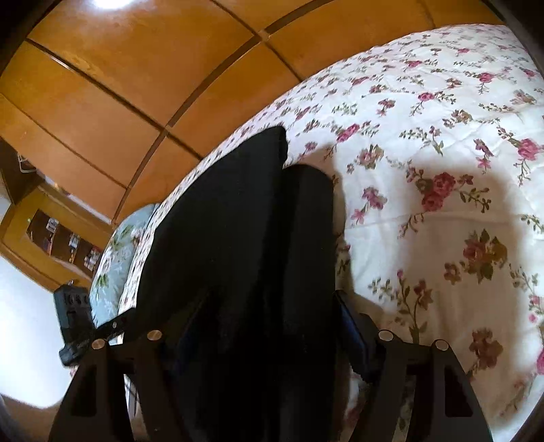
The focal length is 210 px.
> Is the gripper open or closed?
The gripper is open.
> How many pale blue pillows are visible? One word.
One
> So how far away from us is the white bedspread at pixel (442, 190) in this picture, in inches? Use a full sentence.
The camera sees the white bedspread at pixel (442, 190) at a depth of 3.5 inches.
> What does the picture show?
A black gripper reaches toward dark folded fabric lying on a white floral bedspread, next to a brown wooden headboard.
